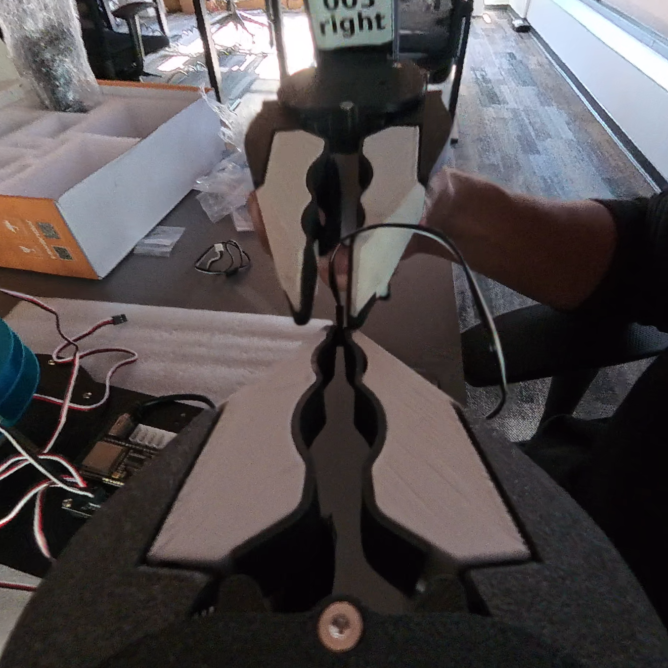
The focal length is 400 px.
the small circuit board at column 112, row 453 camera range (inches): 9.6
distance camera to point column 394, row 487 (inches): 2.9
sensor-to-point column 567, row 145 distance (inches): 95.1
